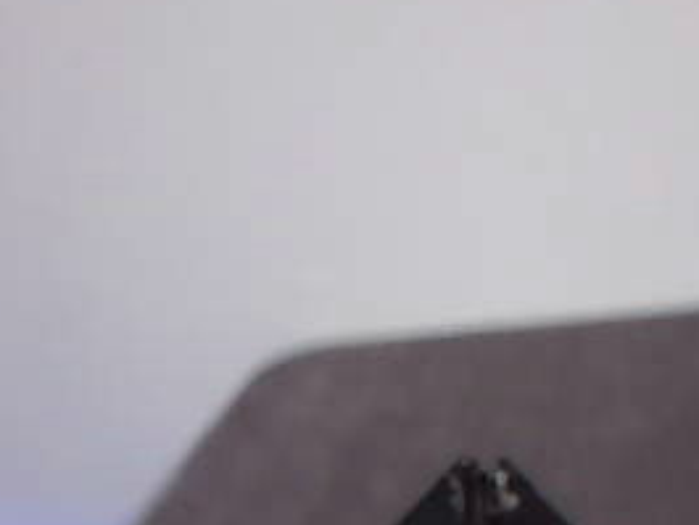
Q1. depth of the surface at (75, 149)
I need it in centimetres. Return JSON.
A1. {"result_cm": 85.9}

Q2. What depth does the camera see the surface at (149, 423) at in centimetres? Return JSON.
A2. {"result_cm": 91.1}

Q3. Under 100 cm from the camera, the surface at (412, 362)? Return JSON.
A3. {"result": true}

